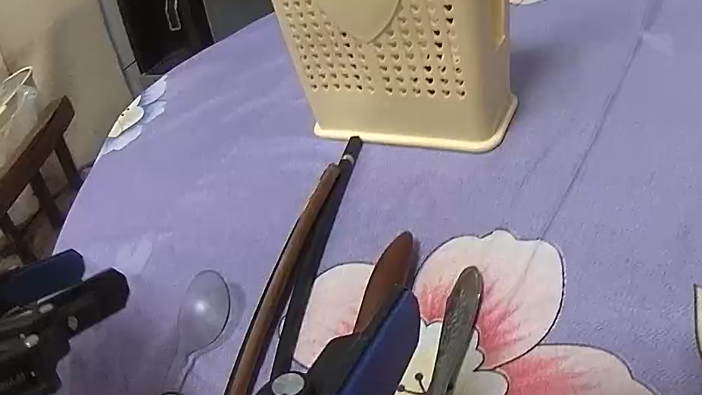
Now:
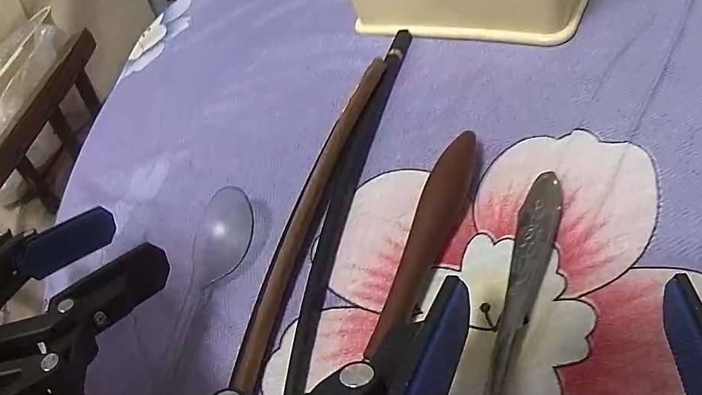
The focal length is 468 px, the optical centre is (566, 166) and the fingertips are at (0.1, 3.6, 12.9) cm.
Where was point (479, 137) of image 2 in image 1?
[416, 236]
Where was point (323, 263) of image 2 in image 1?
[289, 338]
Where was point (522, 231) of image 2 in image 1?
[449, 315]
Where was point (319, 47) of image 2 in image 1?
[282, 147]
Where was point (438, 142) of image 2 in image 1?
[382, 240]
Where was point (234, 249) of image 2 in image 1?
[213, 325]
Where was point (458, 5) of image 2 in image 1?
[400, 116]
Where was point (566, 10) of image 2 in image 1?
[493, 121]
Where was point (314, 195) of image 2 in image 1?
[281, 280]
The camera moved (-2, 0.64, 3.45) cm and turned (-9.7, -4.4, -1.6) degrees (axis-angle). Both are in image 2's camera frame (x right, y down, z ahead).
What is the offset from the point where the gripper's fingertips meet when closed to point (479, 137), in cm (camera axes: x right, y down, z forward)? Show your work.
Match in image 1: (416, 236)
Lens distortion: too large to triangulate
Depth by eye ≈ 18.9 cm
Right of the camera = (x - centre x) * depth / focal length = (479 - 566) * 18.9 / 468 = -3.5 cm
Down from the camera = (y - centre y) * depth / focal length = (137 - 166) * 18.9 / 468 = -1.2 cm
Offset = (right, down, depth) - fingertips = (-3.5, -1.2, 18.9) - (0.1, 3.6, 12.9) = (-3.6, -4.8, 6.0) cm
Would closing now pinch that exact spot? no
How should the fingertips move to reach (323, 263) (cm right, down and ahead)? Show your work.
Match in image 1: (289, 338)
Lens distortion: too large to triangulate
Depth by eye ≈ 15.1 cm
Right of the camera ≈ -8.8 cm
Down from the camera ≈ 3.5 cm
Offset = (right, down, depth) - fingertips = (-8.8, 3.5, 15.1) - (0.1, 3.6, 12.9) = (-8.9, -0.1, 2.2) cm
Would closing now pinch that exact spot? no
